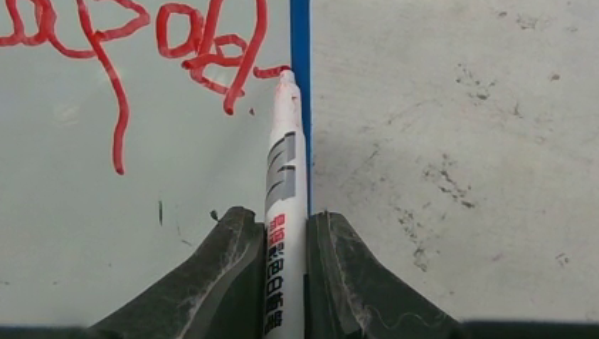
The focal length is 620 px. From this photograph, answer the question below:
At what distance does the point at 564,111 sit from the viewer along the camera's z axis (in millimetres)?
313

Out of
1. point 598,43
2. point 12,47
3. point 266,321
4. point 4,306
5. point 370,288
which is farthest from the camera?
point 598,43

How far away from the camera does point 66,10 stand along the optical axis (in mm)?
192

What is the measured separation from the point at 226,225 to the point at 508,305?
0.194 m

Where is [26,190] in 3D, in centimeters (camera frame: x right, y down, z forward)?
(-10.0, 0.7, 22.6)

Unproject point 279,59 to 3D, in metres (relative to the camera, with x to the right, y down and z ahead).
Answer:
(-0.006, -0.035, 0.197)

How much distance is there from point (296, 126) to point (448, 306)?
0.150m

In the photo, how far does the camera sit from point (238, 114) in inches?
8.20

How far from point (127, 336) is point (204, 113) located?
0.464 feet

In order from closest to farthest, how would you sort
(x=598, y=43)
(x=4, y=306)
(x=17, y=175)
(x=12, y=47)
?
(x=12, y=47) → (x=17, y=175) → (x=4, y=306) → (x=598, y=43)

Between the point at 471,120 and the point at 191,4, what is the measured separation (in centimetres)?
17.5

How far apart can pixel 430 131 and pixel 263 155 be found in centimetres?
12.6

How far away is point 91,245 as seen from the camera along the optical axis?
0.238m

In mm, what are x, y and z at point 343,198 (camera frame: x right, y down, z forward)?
(21, 14, 301)

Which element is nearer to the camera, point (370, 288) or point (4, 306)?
point (370, 288)

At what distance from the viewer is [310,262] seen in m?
0.121

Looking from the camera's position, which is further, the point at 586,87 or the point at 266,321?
the point at 586,87

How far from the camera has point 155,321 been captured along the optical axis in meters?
0.080

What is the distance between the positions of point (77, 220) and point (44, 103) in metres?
0.048

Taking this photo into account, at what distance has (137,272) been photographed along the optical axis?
0.243 metres

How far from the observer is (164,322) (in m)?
0.079

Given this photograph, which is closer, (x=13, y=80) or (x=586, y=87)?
(x=13, y=80)

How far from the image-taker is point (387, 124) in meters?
0.314
